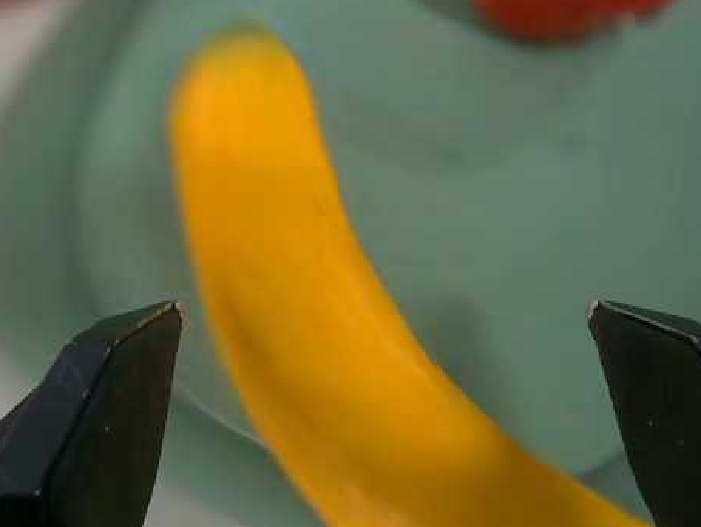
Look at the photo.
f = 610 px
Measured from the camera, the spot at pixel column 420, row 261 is 15 centimeters away.
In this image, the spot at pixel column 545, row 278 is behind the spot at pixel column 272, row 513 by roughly 3 centimeters.
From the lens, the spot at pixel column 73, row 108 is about 15 centimeters away.
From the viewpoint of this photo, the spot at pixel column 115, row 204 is 15 centimeters away.
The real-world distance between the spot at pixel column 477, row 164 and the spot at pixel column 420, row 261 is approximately 3 centimeters.
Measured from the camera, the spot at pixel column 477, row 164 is 16 centimeters away.
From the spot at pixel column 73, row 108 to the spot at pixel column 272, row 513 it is 11 centimeters.
